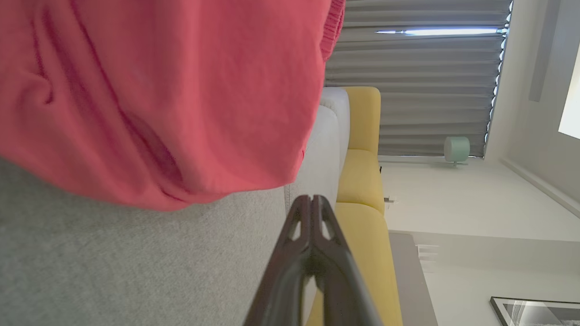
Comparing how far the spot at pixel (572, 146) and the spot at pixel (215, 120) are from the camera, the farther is the spot at pixel (572, 146).
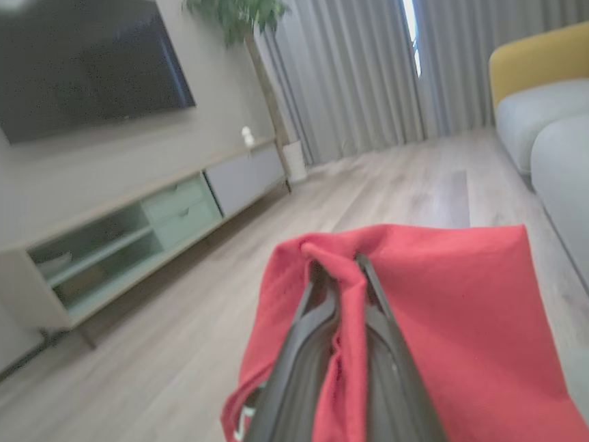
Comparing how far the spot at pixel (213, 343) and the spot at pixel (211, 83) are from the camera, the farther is the spot at pixel (211, 83).
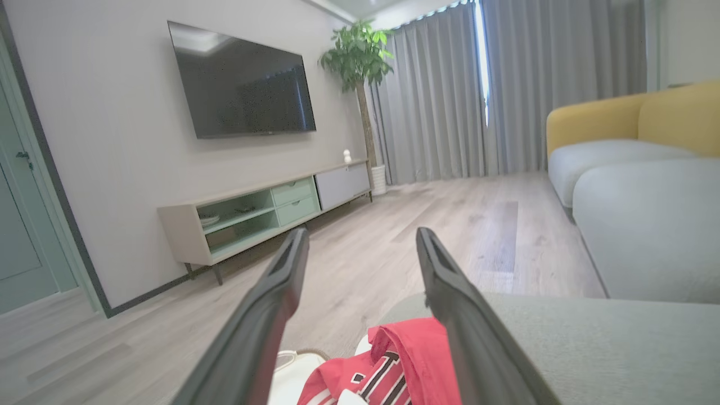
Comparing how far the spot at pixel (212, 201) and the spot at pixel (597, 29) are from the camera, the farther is the spot at pixel (597, 29).
